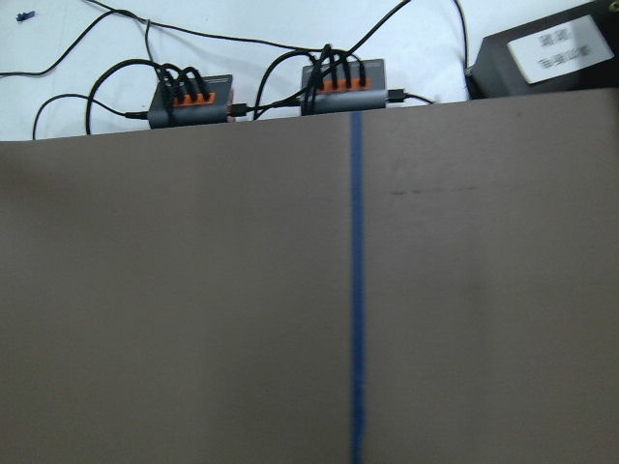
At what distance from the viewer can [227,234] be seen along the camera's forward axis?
0.379m

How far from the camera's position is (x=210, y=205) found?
38.8 centimetres

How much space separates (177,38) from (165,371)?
16.36 inches

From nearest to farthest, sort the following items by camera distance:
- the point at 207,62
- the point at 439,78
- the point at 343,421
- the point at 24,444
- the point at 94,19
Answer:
1. the point at 343,421
2. the point at 24,444
3. the point at 439,78
4. the point at 207,62
5. the point at 94,19

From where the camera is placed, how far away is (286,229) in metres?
0.373

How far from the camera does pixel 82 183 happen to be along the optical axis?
1.346 feet

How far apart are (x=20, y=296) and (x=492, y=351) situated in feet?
1.286

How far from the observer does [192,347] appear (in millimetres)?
358

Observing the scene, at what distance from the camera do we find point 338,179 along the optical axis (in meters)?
0.378

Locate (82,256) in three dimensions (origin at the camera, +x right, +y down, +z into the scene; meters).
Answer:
(-0.200, 0.023, 0.391)

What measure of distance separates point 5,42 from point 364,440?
673 mm

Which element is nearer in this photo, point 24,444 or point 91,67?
point 24,444

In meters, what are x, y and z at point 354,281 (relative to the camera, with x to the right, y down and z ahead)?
(0.035, 0.041, 0.354)

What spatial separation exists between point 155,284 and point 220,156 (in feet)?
0.409

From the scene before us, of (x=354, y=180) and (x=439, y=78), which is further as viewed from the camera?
(x=439, y=78)

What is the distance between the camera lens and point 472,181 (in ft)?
1.187

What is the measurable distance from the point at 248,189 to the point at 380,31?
0.276 metres

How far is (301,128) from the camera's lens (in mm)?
395

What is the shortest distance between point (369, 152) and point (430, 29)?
0.227 meters

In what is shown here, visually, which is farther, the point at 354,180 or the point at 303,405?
the point at 354,180

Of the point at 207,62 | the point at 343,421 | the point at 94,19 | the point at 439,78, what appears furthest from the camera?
the point at 94,19

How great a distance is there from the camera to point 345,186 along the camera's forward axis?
37.6cm

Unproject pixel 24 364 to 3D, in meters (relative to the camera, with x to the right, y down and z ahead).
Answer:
(-0.238, 0.112, 0.371)
